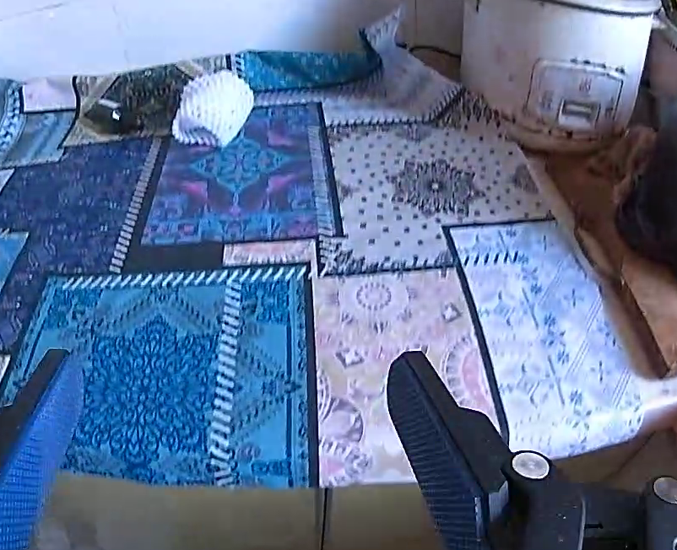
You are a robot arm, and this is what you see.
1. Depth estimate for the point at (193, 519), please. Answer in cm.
The depth is 49.8 cm.
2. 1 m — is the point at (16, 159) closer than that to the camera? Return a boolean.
true
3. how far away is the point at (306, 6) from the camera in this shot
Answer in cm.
63.9 cm or so.
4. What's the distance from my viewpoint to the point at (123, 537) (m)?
Its depth is about 0.588 m.
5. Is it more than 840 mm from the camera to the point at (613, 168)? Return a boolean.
false
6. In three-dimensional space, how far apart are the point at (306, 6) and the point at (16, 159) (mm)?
451 mm or so.
